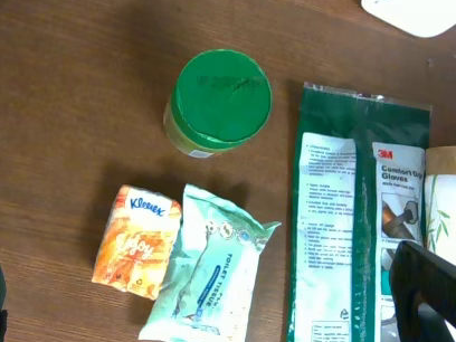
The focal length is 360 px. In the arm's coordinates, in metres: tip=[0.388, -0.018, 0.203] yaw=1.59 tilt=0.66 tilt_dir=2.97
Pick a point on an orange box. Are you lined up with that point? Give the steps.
Orange box: pixel (144, 221)
Going straight down, the gripper lands at: (149, 234)
Offset right in the image ≈ -0.004 m
Offset up in the image ≈ 0.010 m
Image right, in the arm's axes = (cos(yaw), sin(yaw)) = (cos(1.59), sin(1.59)) = (-0.019, 1.000)
Image up, in the arm's axes = (-sin(yaw), cos(yaw)) = (-1.000, -0.019)
Move = offset right × image right + offset up × image up = -0.004 × (-0.019, 1.000) + 0.010 × (-1.000, -0.019) = (-0.010, -0.004) m
Target = tip + move = (0.388, -0.018) + (-0.010, -0.004) = (0.378, -0.022) m
Length of the move = √((-0.010)² + (-0.004)²) = 0.011 m
Lined up (within 0.02 m)? 0.011 < 0.02, so yes
